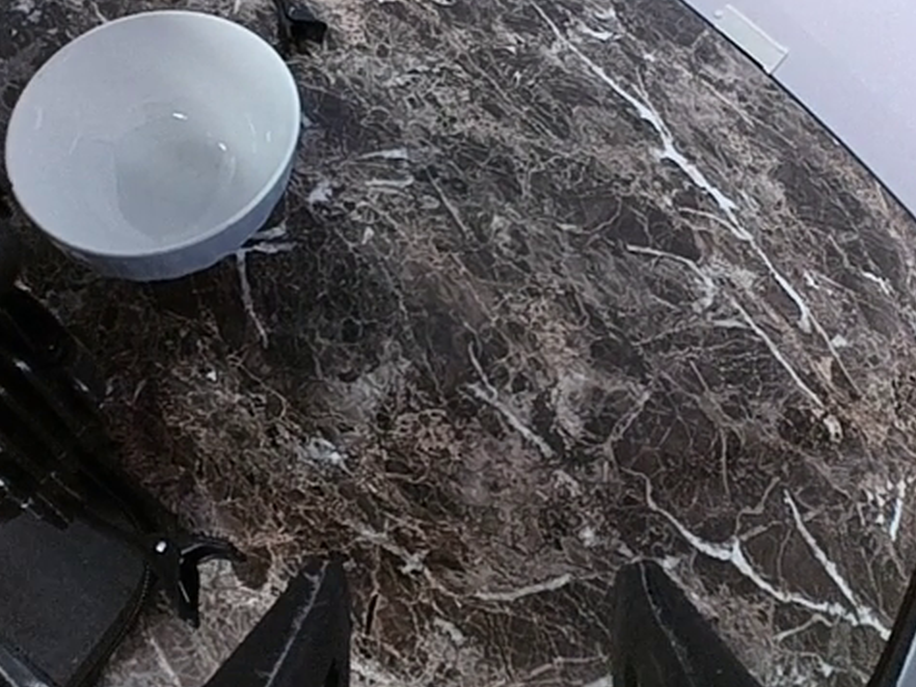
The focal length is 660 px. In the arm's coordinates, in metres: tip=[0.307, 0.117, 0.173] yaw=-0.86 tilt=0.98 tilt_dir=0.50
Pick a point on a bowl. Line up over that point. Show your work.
Bowl: pixel (153, 139)
Going straight down, the gripper lands at: (357, 587)
Error right in the picture: about -0.111 m
Error up in the picture: about 0.176 m
Picture right, in the arm's axes = (cos(yaw), sin(yaw)) = (cos(-0.86), sin(-0.86)) = (0.652, -0.758)
Picture up, in the arm's axes = (-sin(yaw), cos(yaw)) = (0.758, 0.652)
Move = error right * picture right + error up * picture up = -0.111 * (0.652, -0.758) + 0.176 * (0.758, 0.652) = (0.061, 0.199) m
Target = tip + move = (0.307, 0.117) + (0.061, 0.199) = (0.368, 0.316) m
Distance to move = sqrt(0.061^2 + 0.199^2) = 0.208 m
Lined up already (within 0.02 m)? 0.208 >= 0.02, so no
